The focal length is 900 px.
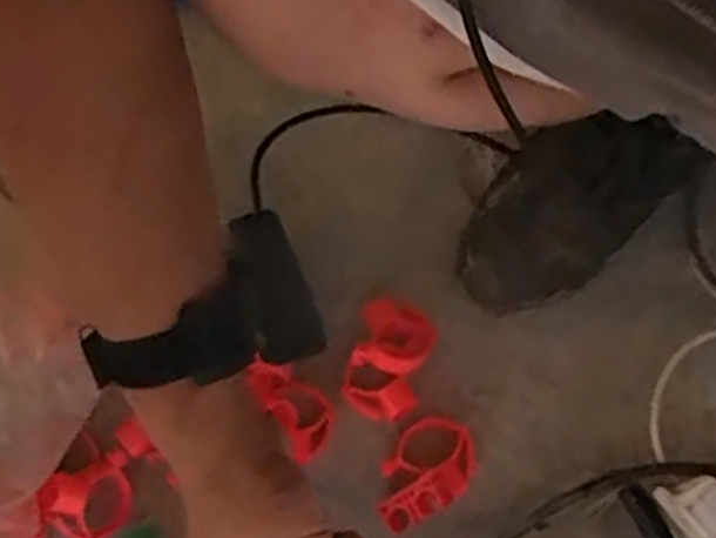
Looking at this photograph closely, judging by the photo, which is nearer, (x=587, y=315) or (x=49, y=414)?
(x=49, y=414)

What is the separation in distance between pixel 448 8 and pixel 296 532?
0.23 m

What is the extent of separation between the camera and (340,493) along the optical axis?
58.1cm

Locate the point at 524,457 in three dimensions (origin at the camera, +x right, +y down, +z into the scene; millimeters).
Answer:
(107, 122, 587)

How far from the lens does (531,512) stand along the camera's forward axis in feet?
1.90

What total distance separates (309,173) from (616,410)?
10.29 inches

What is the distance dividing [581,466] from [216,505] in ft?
0.96

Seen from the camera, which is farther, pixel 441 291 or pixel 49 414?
pixel 441 291

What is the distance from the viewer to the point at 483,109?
34.1 centimetres

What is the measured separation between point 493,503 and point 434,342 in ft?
0.36

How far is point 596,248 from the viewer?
58.7 centimetres

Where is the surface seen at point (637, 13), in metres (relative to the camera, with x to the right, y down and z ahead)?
(0.093, -0.085, 0.301)

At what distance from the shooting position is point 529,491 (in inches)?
23.00

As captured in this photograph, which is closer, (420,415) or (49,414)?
(49,414)

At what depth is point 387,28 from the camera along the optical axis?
289 mm

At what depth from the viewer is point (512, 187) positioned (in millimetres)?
599

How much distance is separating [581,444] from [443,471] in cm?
10.1

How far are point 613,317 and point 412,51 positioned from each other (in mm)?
364

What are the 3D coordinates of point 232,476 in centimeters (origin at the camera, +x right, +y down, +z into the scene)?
(-5.3, 8.7, 38.0)

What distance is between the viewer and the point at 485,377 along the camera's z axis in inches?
23.72

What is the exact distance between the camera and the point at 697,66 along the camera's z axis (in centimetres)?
32.8
